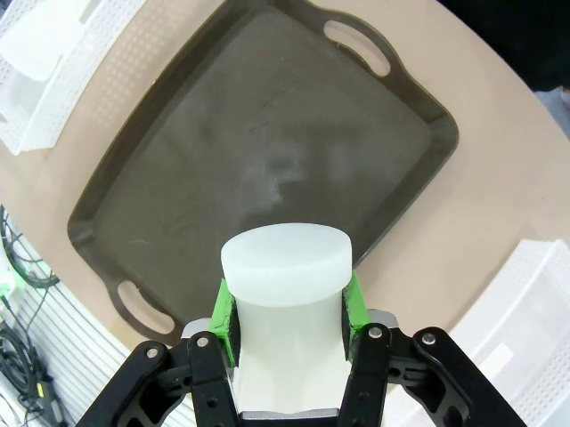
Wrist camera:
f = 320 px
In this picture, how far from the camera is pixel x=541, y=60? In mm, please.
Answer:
279 mm
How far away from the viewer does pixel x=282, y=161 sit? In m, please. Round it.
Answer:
0.33 m
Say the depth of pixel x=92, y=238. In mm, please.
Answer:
357 mm
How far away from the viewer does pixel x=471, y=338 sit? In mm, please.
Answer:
293 mm
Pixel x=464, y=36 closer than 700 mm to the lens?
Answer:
Yep
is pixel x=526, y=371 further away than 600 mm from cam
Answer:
Nope
